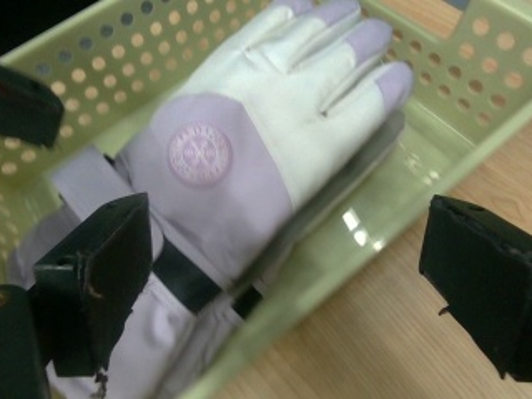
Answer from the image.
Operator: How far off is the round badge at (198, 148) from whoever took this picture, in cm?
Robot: 16.7 cm.
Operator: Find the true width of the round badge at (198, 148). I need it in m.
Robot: 0.028 m.
